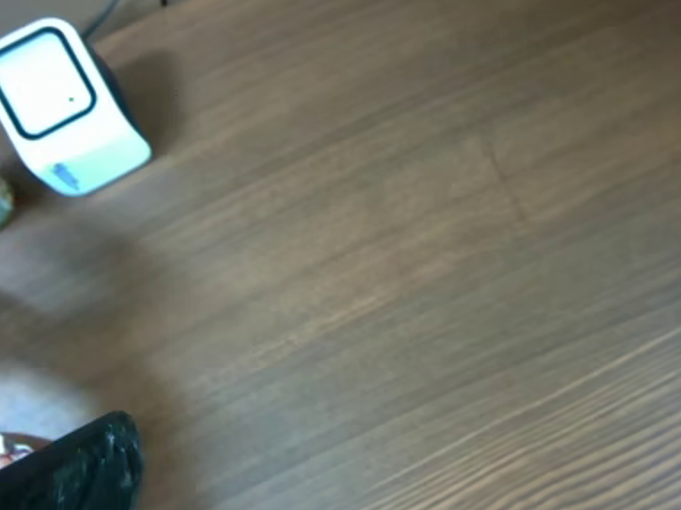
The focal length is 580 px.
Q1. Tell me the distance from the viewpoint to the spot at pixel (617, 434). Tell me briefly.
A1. Its depth is about 392 millimetres.

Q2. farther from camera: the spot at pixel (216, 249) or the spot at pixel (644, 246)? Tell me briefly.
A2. The spot at pixel (216, 249) is more distant.

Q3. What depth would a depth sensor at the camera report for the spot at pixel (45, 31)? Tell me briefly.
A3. Somewhere near 509 millimetres.

